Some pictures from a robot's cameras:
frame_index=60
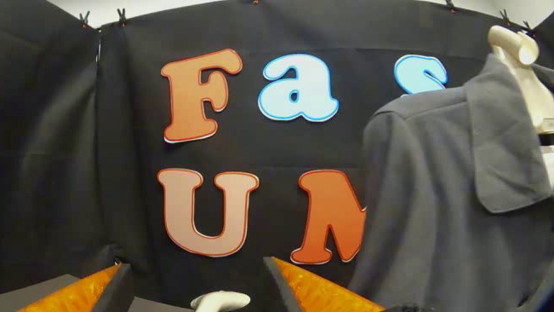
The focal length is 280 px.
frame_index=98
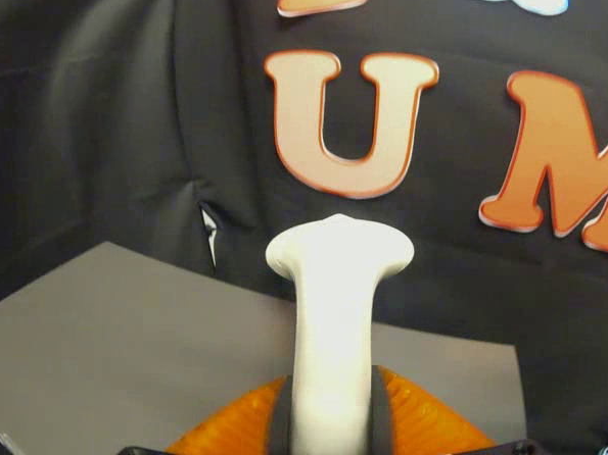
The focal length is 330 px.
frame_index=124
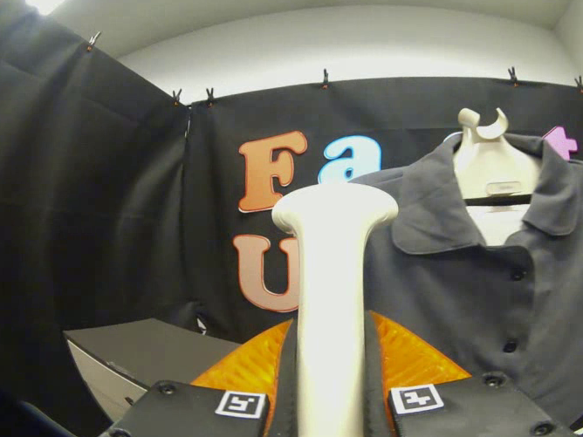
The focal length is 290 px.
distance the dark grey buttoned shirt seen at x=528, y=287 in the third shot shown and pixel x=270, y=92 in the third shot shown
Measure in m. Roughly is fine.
It comes to 1.26 meters.
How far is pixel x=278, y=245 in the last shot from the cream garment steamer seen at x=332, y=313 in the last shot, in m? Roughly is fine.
0.89 meters
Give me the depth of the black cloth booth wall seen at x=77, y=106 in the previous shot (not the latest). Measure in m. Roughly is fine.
0.49 meters.
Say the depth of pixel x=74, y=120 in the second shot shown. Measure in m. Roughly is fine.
0.50 meters, roughly.
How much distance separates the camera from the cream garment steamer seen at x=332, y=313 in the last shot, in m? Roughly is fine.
The cream garment steamer seen at x=332, y=313 in the last shot sits about 0.12 meters away.
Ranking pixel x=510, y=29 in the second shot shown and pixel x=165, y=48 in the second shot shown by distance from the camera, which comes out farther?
Pixel x=165, y=48 in the second shot shown sits farther back.
